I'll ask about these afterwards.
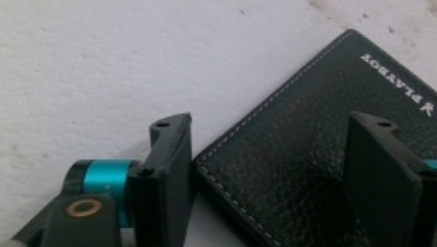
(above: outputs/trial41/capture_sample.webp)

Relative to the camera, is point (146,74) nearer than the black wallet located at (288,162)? No
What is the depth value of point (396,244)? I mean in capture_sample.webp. ~0.073 m
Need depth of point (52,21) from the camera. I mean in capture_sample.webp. ~0.131 m
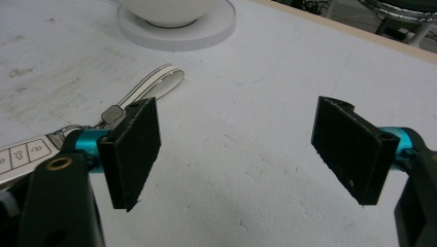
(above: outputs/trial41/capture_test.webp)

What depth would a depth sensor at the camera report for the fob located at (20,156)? ~0.159 m
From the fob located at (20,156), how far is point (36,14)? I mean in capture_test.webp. ~0.268 m
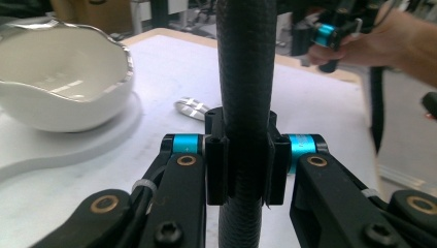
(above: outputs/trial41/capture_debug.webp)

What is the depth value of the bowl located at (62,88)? ~0.282 m
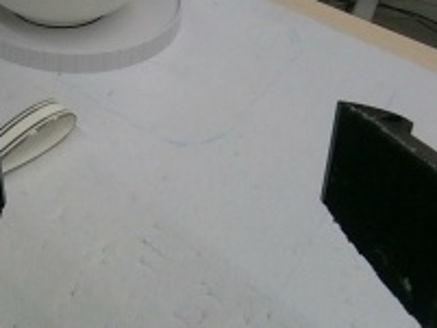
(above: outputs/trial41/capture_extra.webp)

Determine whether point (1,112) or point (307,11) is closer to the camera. Point (1,112)
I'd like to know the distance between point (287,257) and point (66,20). ~0.199 m
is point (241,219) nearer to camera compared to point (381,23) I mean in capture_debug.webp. Yes
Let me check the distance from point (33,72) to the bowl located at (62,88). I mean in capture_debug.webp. ~0.033 m
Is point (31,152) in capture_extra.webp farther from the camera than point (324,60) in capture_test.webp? No
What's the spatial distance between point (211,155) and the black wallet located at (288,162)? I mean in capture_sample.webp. ~0.023 m
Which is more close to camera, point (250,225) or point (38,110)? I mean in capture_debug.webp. Point (250,225)
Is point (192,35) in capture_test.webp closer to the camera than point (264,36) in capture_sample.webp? No
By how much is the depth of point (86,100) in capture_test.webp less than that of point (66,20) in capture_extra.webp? 0.078 m
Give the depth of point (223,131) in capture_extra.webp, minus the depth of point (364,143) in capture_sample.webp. 0.203 m
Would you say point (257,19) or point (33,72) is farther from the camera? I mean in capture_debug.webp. Point (33,72)
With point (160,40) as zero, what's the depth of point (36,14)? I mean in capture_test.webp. ~0.049 m
